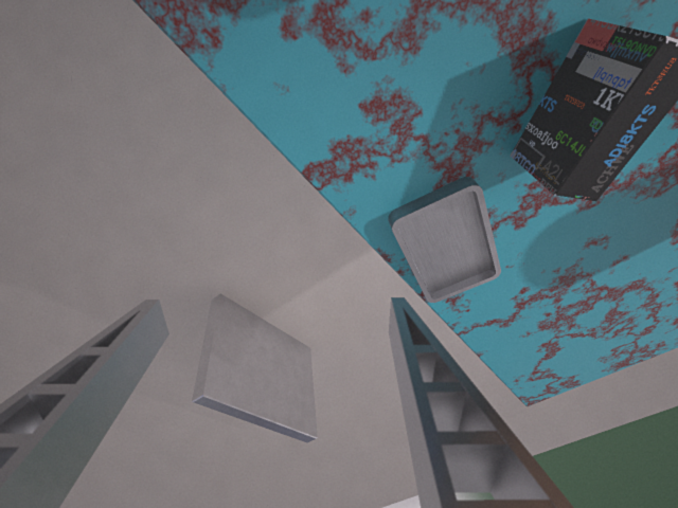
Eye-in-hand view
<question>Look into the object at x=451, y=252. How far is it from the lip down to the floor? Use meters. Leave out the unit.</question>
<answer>0.008</answer>
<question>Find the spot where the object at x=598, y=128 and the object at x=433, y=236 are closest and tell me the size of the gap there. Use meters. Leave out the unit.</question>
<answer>0.026</answer>
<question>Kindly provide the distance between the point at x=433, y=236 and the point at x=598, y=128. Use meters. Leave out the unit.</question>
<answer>0.120</answer>
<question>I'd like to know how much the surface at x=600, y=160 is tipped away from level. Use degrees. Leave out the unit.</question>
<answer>0</answer>
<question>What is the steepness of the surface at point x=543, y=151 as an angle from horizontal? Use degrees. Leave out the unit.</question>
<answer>90</answer>
